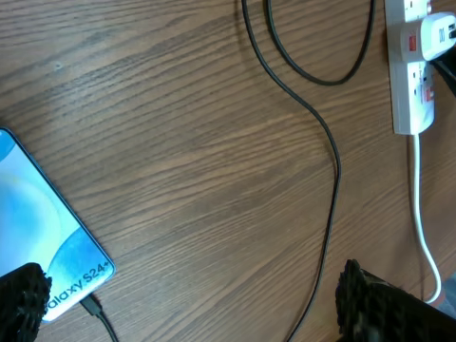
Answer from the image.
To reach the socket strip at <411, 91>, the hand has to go right.
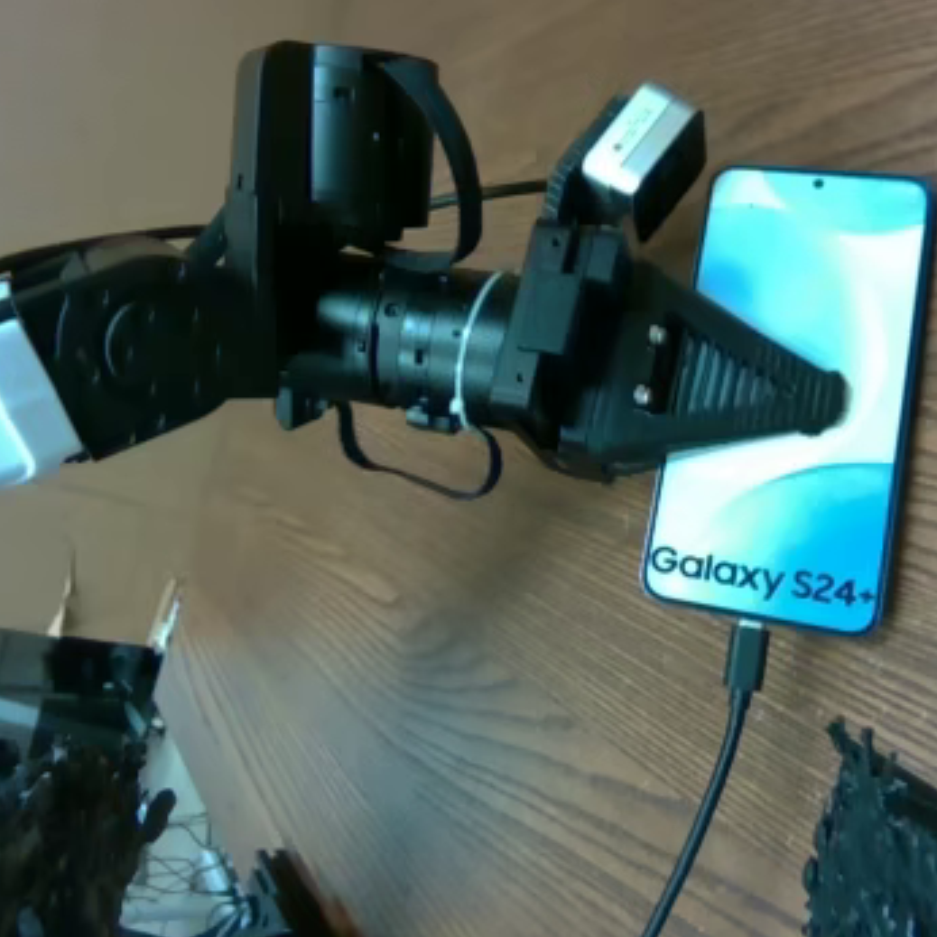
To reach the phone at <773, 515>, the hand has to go right.
